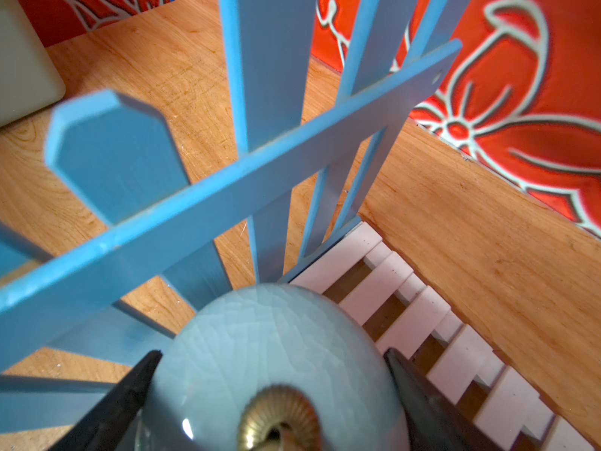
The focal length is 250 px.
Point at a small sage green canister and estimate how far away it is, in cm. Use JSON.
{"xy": [271, 371], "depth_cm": 7.0}
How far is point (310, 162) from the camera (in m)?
0.088
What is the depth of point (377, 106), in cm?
9.2
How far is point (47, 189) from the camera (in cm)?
24.0
